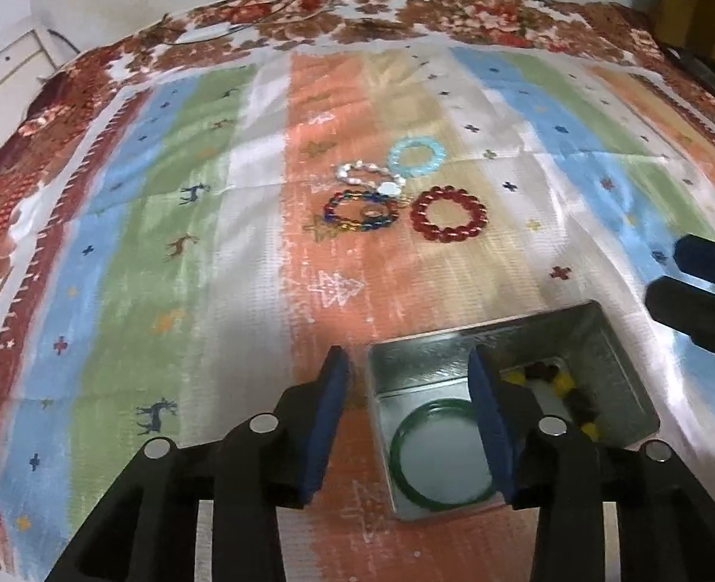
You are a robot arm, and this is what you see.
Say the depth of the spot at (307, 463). 7.3 centimeters
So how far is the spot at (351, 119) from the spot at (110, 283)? 34.1 centimeters
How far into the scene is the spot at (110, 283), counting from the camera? 29.5 centimeters
